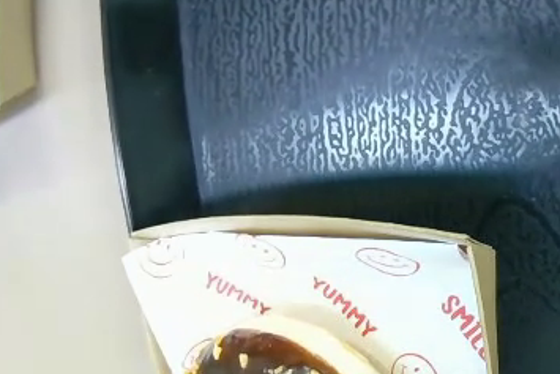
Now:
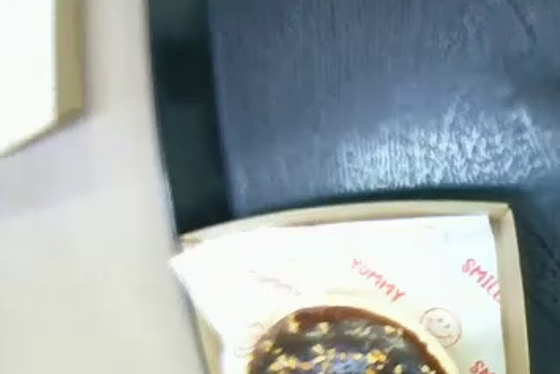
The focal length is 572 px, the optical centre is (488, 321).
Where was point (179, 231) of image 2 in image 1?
[133, 226]
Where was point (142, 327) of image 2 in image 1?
[103, 333]
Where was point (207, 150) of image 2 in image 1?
[170, 133]
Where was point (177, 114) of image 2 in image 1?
[136, 92]
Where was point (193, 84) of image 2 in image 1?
[154, 57]
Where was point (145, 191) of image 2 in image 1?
[102, 181]
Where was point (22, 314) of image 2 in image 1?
out of view
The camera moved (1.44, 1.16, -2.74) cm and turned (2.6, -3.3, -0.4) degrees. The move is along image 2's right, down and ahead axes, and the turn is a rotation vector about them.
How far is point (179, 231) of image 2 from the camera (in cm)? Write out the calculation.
Same point in image 1: (133, 226)
Lens distortion: too large to triangulate
Depth by eye ≈ 21.2 cm
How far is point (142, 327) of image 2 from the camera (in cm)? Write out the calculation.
Same point in image 1: (103, 333)
Lens distortion: too large to triangulate
Depth by eye ≈ 26.5 cm
